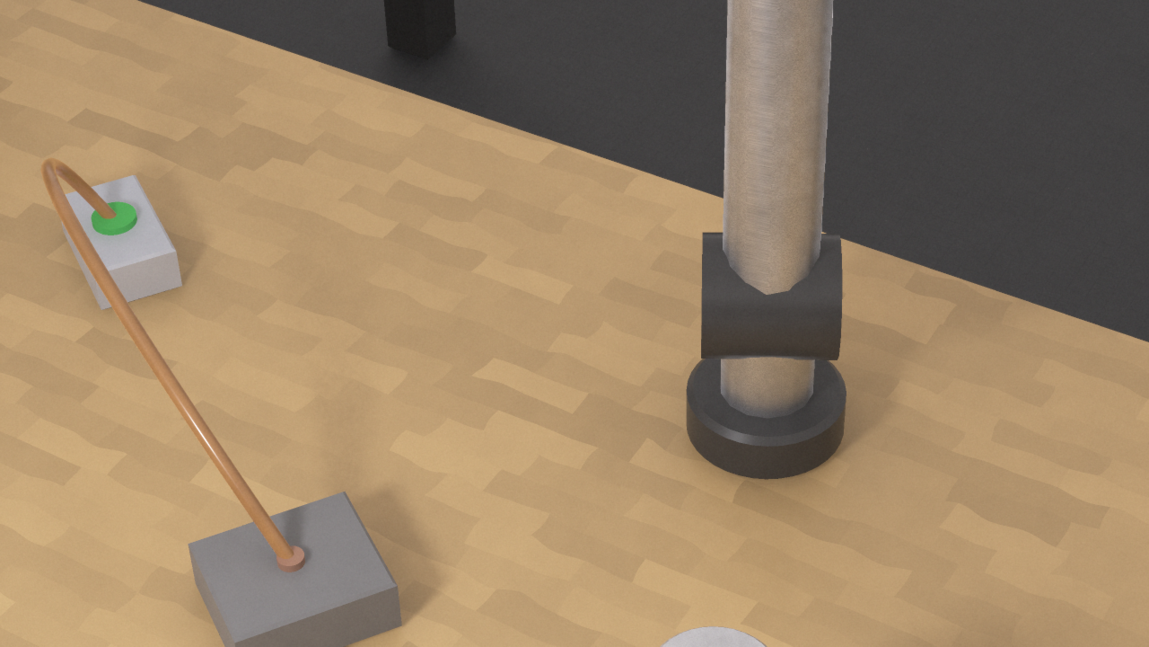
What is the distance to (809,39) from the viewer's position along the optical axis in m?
1.228

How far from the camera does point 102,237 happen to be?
1537 millimetres

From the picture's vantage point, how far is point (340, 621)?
1289 millimetres

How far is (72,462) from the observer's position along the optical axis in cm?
142.4

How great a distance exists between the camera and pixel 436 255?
1567 mm

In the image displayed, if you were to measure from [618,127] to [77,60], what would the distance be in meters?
1.287

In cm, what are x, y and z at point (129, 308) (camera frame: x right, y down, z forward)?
(-25.0, -0.8, 131.4)

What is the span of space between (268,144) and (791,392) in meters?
0.482

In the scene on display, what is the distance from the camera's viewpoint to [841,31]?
122.86 inches

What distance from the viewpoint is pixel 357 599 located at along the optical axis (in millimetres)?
1285

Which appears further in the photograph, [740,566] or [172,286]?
[172,286]

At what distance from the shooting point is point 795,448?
54.29 inches

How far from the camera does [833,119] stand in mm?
2969

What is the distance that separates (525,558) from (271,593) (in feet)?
0.506

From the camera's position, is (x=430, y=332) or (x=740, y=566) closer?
(x=740, y=566)

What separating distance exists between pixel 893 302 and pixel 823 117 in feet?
0.908

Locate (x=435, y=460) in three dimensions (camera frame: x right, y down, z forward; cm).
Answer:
(-8.4, 8.3, 141.7)

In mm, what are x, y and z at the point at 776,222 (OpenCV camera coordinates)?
(112, -56, 1296)

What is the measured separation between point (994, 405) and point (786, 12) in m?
0.346

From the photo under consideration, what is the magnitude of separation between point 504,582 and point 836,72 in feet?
5.952
